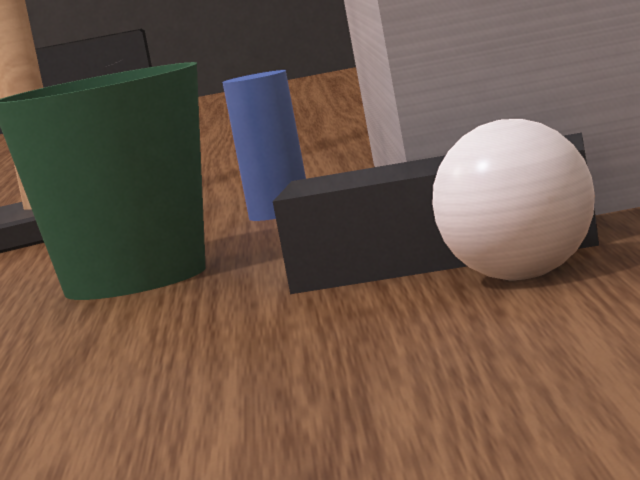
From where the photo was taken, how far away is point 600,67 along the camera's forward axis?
0.748 metres

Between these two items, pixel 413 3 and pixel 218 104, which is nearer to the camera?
pixel 413 3

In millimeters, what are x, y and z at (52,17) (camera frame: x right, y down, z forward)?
(-656, -546, 4541)

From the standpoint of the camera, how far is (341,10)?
4.060 m

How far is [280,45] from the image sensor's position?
4175mm

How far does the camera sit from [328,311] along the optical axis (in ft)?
2.178

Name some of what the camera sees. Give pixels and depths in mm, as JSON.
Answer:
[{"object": "cylinder", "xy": [264, 138], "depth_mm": 908}]

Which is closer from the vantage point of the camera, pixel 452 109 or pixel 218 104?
pixel 452 109

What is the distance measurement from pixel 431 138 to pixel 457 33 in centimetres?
4.3

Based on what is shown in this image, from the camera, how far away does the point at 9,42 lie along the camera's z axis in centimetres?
100.1

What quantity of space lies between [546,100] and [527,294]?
143 millimetres

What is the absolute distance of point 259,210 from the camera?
0.917 metres

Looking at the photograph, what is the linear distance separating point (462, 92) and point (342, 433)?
27.8 cm

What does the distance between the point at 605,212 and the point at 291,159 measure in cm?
20.6

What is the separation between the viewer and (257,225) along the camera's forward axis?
2.966 ft

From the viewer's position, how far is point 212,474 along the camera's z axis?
1.581 ft

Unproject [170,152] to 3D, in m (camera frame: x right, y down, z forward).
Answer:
(-0.062, -0.036, 0.771)

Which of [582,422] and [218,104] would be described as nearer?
[582,422]
